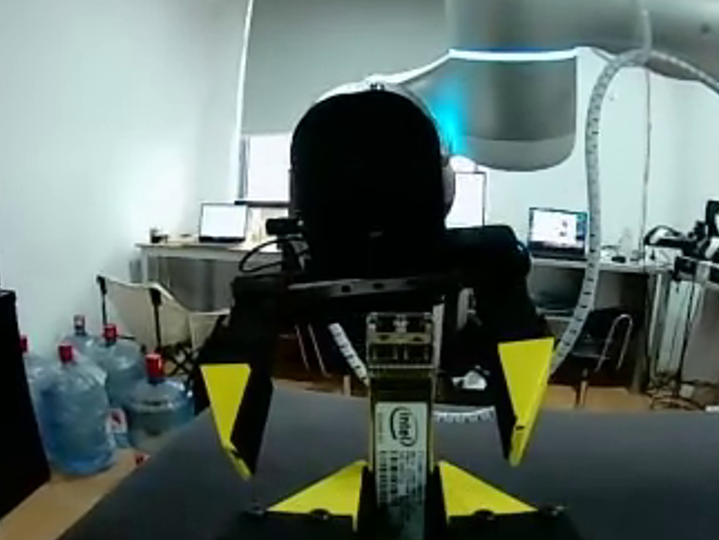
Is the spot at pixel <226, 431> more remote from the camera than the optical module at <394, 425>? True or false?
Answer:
true
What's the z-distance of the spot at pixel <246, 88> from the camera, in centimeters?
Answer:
305.8 centimeters
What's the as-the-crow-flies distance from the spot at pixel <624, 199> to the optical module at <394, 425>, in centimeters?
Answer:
297.4 centimeters
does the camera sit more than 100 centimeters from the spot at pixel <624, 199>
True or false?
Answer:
true
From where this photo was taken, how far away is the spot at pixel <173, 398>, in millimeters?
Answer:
1409 millimeters
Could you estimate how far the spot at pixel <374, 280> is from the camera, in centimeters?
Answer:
22.2 centimeters
